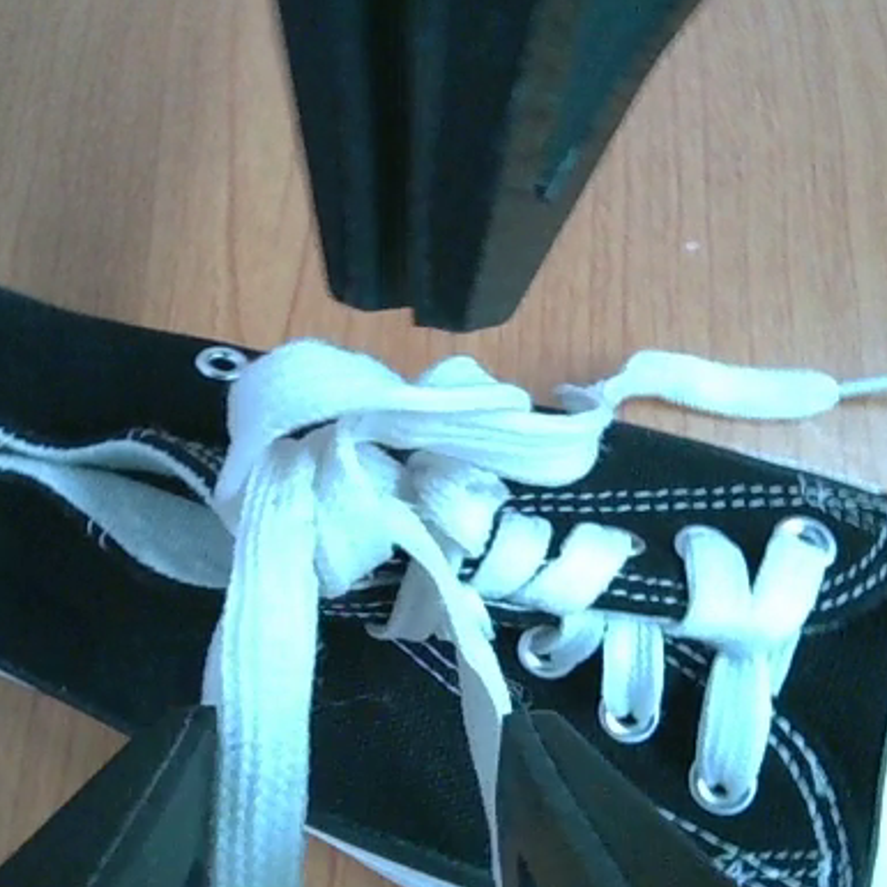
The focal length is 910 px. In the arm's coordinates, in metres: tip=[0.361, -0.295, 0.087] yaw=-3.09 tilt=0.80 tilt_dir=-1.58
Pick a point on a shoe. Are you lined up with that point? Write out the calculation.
Shoe: pixel (842, 690)
Spot straight below the gripper: (343, 771)
Gap right in the image ≈ 0.077 m
Gap up in the image ≈ 0.011 m
Image right, in the arm's axes = (cos(yaw), sin(yaw)) = (cos(-3.09), sin(-3.09)) = (-0.999, -0.052)
Image up, in the arm's axes = (-sin(yaw), cos(yaw)) = (0.052, -0.999)
Move = gap right × image right + gap up × image up = 0.077 × (-0.999, -0.052) + 0.011 × (0.052, -0.999) = (-0.076, -0.015) m
Goal = tip + move = (0.361, -0.295) + (-0.076, -0.015) = (0.285, -0.310) m
Distance to move = √((-0.076)² + (-0.015)²) = 0.077 m
Lined up (within 0.02 m)? 0.077 ≥ 0.02, so no
